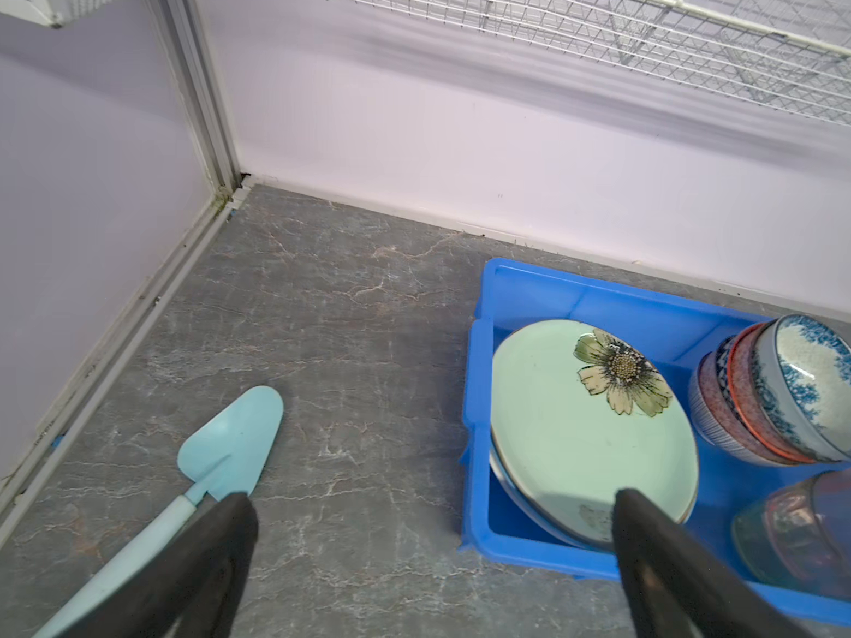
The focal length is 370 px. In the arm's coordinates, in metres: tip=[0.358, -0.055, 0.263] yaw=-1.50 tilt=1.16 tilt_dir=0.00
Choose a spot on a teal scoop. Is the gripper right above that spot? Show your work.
Teal scoop: pixel (230, 442)
Going straight down, the gripper lands at: (371, 592)
Offset right in the picture ≈ -0.132 m
Offset up in the picture ≈ 0.099 m
Picture right, in the arm's axes = (cos(yaw), sin(yaw)) = (cos(-1.50), sin(-1.50)) = (0.071, -0.997)
Picture up, in the arm's axes = (-sin(yaw), cos(yaw)) = (0.997, 0.071)
Move = offset right · picture right + offset up · picture up = -0.132 · (0.071, -0.997) + 0.099 · (0.997, 0.071) = (0.089, 0.139) m
New position = tip + move = (0.358, -0.055) + (0.089, 0.139) = (0.447, 0.084) m
Distance to move = √(0.089² + 0.139²) = 0.165 m
Lined up (within 0.02 m)? 0.165 ≥ 0.02, so no
